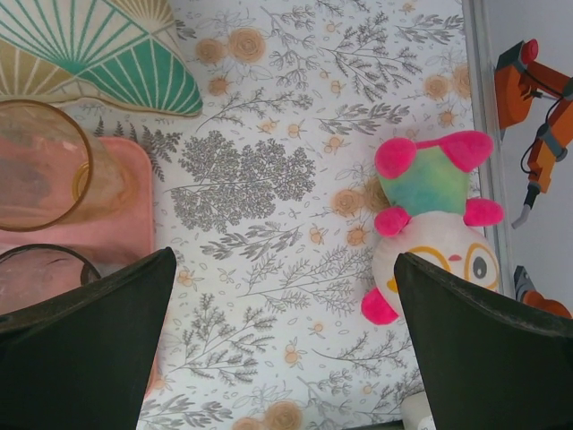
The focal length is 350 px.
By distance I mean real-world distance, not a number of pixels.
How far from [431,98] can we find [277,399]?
0.378 meters

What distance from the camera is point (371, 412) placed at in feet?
1.270

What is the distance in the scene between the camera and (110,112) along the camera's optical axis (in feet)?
1.183

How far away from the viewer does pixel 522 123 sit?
16.77 inches

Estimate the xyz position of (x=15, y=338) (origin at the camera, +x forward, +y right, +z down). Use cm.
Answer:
(6.4, -5.0, 2.3)

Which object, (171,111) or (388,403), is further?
(388,403)

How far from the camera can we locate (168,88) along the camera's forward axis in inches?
11.50

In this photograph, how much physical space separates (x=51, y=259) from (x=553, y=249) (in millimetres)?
490

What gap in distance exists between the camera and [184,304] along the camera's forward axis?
0.365 m

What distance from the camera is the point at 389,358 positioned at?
0.391 metres

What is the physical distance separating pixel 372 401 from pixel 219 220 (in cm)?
26.0

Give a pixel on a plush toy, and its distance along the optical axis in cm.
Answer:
[439, 224], 32.4 cm

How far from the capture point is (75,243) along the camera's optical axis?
0.351 metres

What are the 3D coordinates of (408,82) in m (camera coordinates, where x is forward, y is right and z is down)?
(0.403, 0.139, -0.151)

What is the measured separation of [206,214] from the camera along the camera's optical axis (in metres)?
0.370

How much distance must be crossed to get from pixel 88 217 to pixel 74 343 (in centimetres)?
21.4

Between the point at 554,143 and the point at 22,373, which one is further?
the point at 554,143

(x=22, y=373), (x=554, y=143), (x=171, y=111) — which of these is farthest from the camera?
(x=554, y=143)

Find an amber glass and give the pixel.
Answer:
(36,166)
